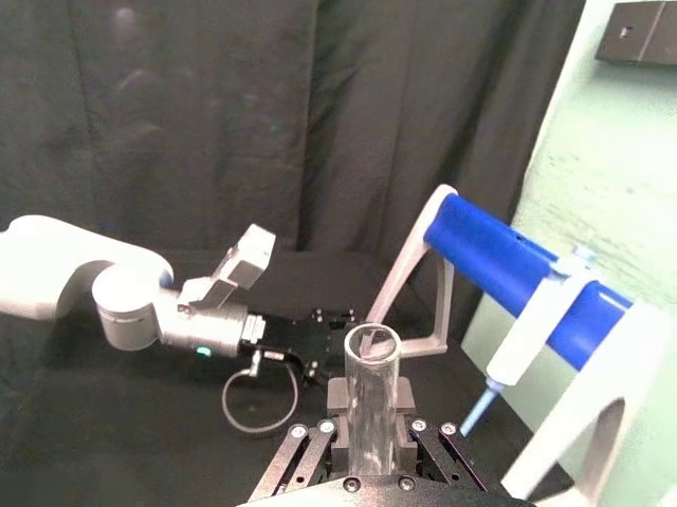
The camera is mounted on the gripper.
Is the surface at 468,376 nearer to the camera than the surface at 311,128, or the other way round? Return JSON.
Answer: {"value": "surface at 468,376"}
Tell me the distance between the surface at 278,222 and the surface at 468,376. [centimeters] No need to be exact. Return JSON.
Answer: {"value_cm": 47}
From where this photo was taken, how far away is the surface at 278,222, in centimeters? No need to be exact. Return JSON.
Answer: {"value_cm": 87}
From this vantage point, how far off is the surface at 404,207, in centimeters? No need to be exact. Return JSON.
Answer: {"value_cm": 92}
